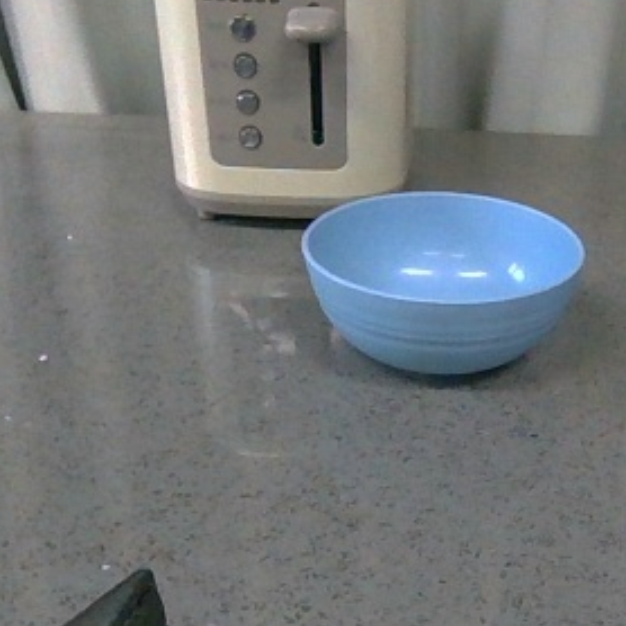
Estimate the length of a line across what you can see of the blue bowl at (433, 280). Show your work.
Actual span ≈ 11.6 cm
Opposite edges: (311, 282), (575, 282)
Span in the image = 575 - 311 = 264 px
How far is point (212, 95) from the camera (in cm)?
52.5
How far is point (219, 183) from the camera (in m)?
0.555
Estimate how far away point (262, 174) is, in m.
0.551
